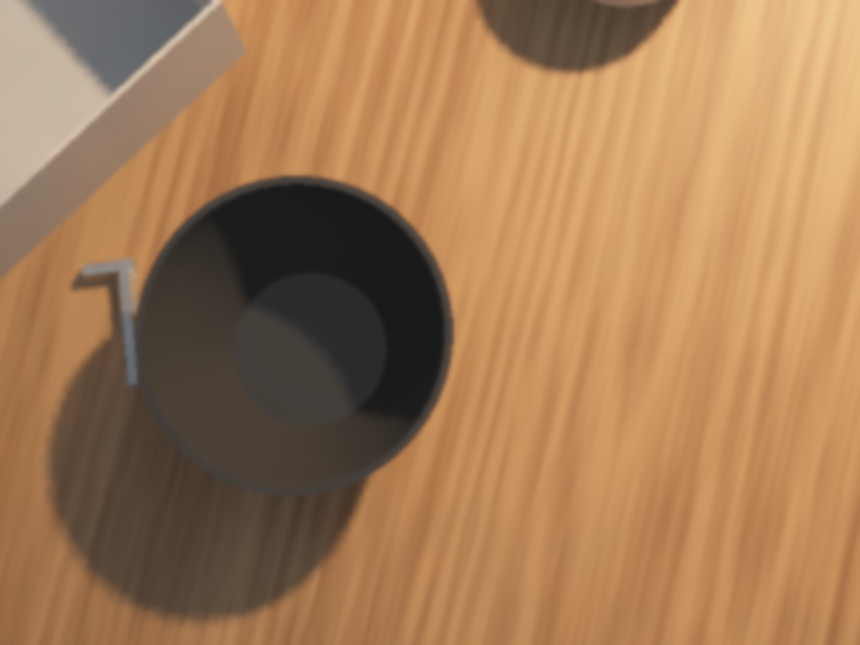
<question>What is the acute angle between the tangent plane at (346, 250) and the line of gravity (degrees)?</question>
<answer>36</answer>
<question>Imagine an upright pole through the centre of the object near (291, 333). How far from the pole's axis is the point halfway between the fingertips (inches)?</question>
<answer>3.6</answer>
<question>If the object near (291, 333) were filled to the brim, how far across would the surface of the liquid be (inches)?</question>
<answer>3.7</answer>
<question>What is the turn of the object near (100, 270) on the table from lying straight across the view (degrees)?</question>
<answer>84</answer>
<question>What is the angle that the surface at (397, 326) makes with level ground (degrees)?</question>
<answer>51</answer>
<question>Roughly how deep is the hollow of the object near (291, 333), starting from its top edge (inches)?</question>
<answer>1.5</answer>
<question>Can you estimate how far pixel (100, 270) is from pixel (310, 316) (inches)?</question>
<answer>3.0</answer>
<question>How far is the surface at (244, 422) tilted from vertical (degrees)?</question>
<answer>37</answer>
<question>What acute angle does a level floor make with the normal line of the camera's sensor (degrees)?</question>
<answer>81</answer>
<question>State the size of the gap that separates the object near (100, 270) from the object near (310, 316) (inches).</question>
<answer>0.9</answer>
